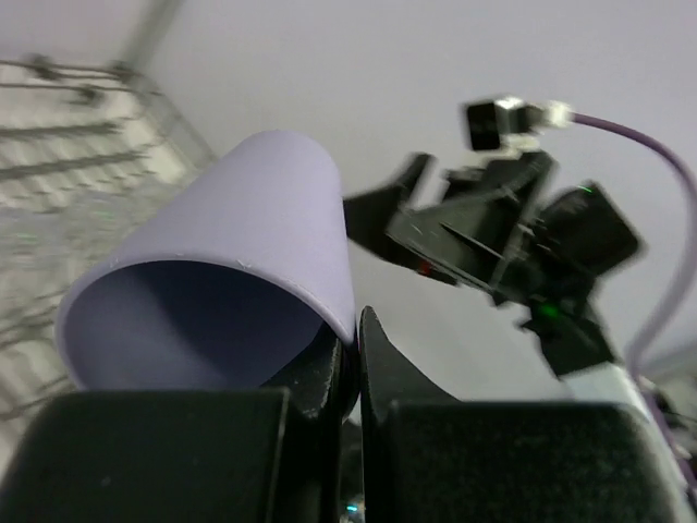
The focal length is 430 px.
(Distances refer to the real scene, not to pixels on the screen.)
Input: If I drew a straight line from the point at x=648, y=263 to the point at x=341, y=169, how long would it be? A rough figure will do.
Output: approx. 52 cm
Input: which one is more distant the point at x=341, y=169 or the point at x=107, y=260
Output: the point at x=341, y=169
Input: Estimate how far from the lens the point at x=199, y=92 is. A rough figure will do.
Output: approx. 80 cm
